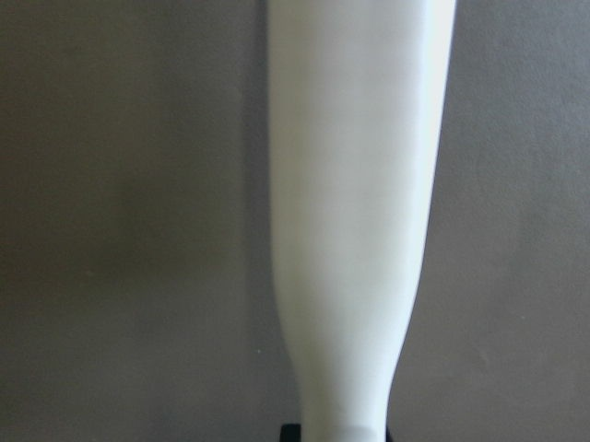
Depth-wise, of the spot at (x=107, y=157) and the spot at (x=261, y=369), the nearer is the spot at (x=107, y=157).
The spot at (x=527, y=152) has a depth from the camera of 18 cm.
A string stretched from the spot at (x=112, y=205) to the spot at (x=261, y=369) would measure 10 cm.
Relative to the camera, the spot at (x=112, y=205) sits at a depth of 18 cm.
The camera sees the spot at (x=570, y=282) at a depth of 20 cm.
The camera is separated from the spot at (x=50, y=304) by 19 cm.
